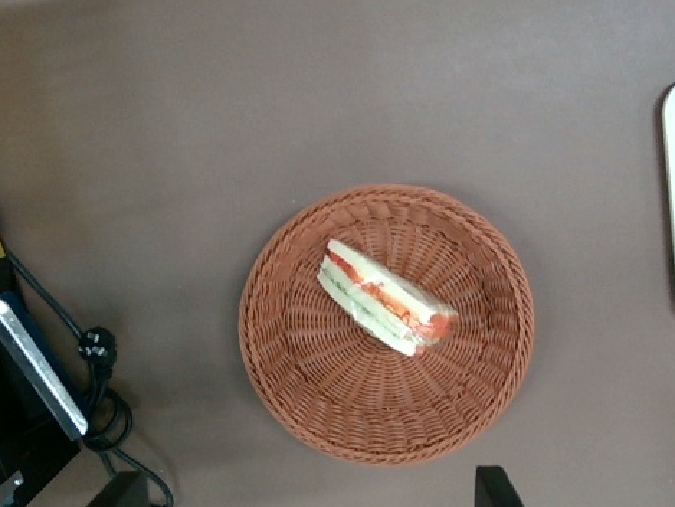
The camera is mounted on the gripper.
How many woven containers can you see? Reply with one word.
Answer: One
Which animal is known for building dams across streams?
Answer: Beavers build dams across streams using branches and mud.
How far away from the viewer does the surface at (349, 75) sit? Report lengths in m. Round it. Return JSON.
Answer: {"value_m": 0.57}
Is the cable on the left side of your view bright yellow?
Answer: No, the cable is black.
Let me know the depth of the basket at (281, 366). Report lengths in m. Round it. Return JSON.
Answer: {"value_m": 0.59}
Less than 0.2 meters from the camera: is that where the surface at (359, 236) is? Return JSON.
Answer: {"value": false}
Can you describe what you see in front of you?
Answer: A wrapped sandwich sits in a round brown wicker basket on a grey surface, with a black cable and some dark equipment at the left and a white edge at the right.
